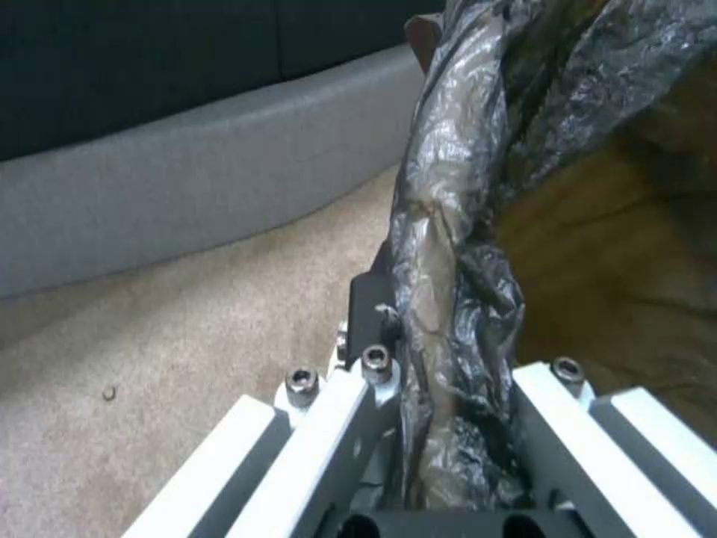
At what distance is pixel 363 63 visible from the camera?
58.3 centimetres

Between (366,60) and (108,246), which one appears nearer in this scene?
(108,246)

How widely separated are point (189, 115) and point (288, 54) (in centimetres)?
14.9

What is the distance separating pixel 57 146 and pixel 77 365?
0.20m

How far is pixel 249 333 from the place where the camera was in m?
0.49

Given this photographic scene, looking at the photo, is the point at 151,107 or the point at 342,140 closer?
the point at 151,107

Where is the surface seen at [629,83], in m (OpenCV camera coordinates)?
(0.096, -0.051, 0.127)

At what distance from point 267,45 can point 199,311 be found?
0.945ft

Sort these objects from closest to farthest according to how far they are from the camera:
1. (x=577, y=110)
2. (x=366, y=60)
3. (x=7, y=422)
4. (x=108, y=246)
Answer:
(x=577, y=110), (x=7, y=422), (x=108, y=246), (x=366, y=60)

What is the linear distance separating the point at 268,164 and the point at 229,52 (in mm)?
125

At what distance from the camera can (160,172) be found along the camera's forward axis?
0.47 meters

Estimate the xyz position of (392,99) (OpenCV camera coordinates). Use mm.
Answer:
(59, -229, 629)

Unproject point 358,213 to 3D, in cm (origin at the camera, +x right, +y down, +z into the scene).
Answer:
(0.1, -8.1, 63.9)

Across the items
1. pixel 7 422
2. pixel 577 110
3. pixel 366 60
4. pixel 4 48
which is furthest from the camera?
pixel 366 60

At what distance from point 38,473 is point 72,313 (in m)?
0.17

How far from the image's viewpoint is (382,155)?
0.68m

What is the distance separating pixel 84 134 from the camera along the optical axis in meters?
0.41

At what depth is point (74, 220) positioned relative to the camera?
0.46 metres

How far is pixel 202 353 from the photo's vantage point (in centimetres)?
47.1

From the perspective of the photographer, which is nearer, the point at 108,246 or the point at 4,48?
the point at 4,48

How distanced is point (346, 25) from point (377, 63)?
0.245ft

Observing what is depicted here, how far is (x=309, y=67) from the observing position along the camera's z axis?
535 millimetres

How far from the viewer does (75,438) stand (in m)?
0.40
